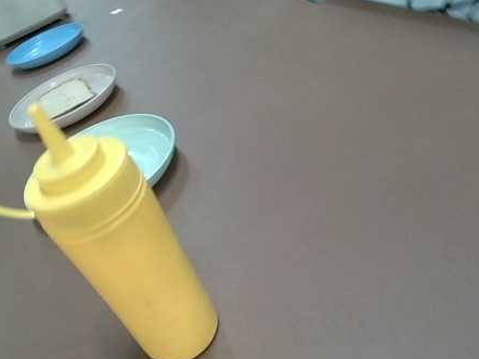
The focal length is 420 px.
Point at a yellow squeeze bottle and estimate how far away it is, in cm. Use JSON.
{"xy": [88, 192], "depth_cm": 20.4}
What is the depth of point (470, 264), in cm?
29.4
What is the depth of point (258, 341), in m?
0.303
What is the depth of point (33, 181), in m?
0.221
